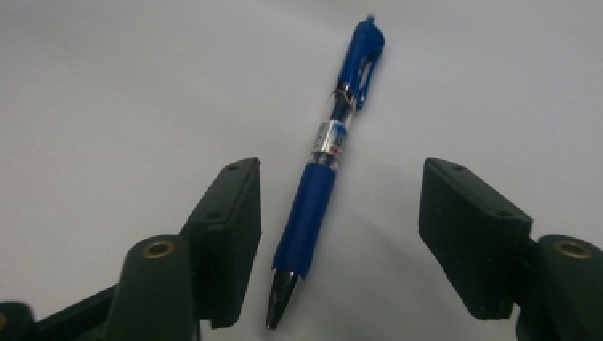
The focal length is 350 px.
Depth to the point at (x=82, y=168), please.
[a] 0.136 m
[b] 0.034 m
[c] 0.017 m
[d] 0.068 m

a

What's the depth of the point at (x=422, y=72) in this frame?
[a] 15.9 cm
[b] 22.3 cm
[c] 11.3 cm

a

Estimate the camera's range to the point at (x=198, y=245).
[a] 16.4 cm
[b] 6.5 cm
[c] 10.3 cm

b

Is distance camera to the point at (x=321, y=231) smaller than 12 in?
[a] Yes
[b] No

a

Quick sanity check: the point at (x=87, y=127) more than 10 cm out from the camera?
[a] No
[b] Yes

b

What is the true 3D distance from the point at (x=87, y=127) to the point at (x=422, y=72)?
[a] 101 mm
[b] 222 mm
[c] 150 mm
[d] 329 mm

c

